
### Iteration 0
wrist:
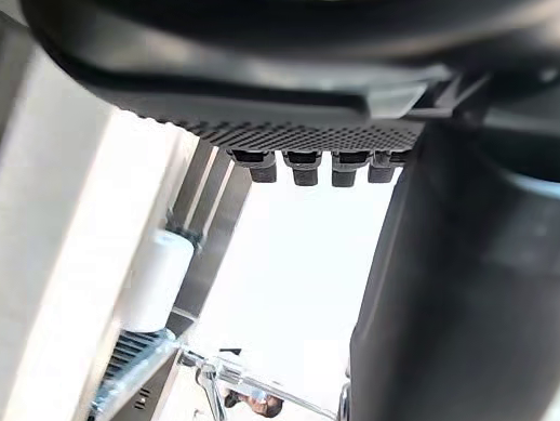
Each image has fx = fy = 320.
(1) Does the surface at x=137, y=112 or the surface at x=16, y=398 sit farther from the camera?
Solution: the surface at x=16, y=398
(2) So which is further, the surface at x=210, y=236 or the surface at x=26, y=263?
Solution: the surface at x=210, y=236

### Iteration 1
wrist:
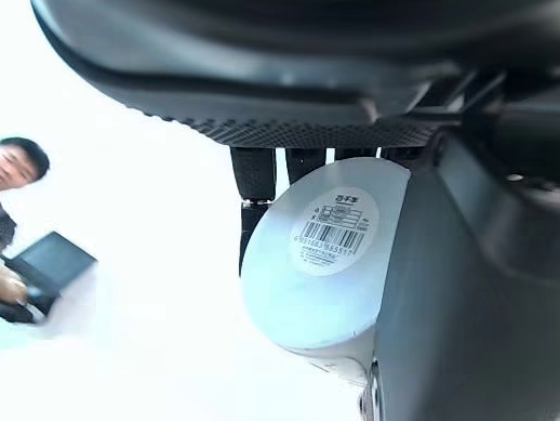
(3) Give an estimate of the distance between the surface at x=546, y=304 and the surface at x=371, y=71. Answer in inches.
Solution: about 1.6 inches
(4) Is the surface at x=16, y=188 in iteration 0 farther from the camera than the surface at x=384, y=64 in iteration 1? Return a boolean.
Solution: true

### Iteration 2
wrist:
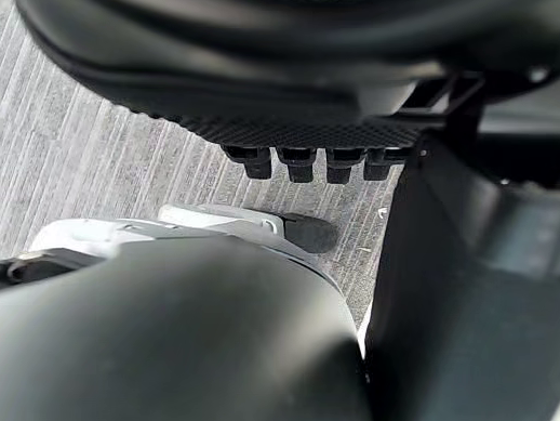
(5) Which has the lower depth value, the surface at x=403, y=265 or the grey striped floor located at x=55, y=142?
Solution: the surface at x=403, y=265
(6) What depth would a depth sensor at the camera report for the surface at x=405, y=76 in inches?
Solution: about 2.0 inches
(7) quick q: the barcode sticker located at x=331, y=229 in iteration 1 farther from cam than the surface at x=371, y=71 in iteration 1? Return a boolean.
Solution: true
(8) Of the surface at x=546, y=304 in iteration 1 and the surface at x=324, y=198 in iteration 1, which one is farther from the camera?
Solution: the surface at x=324, y=198 in iteration 1
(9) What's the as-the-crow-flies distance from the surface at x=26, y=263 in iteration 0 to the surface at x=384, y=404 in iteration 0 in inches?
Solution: about 9.6 inches
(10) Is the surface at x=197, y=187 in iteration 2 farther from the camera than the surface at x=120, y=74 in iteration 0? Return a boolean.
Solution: true
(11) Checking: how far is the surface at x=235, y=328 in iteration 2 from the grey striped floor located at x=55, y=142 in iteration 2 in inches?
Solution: about 28.7 inches
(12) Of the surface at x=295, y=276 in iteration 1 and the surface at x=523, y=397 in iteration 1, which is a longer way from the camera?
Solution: the surface at x=295, y=276 in iteration 1
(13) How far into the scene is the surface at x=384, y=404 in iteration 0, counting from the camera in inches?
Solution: about 2.2 inches
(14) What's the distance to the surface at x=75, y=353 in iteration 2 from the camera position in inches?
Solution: about 2.2 inches
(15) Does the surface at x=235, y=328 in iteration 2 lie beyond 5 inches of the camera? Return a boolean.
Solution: false
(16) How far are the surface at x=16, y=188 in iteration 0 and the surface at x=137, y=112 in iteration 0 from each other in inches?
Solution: about 8.0 inches
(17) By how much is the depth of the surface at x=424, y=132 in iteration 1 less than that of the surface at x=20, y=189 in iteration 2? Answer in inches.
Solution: 23.7 inches
